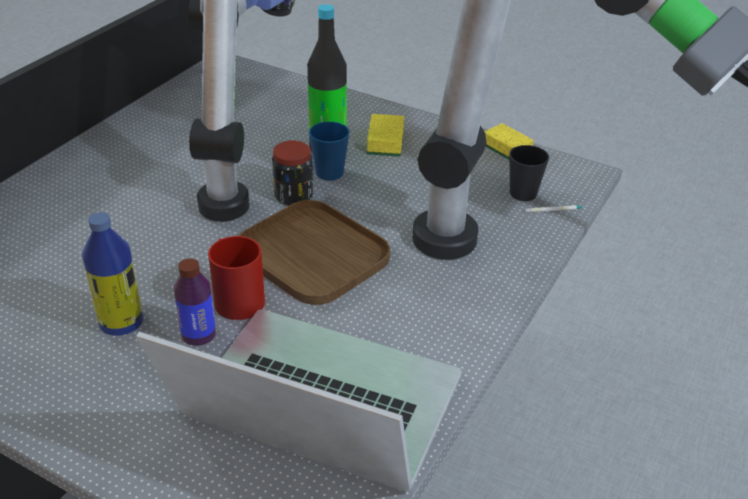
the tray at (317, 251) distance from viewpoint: 152 cm
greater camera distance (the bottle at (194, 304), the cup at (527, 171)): the cup
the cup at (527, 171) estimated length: 11 cm
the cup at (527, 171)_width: 6 cm
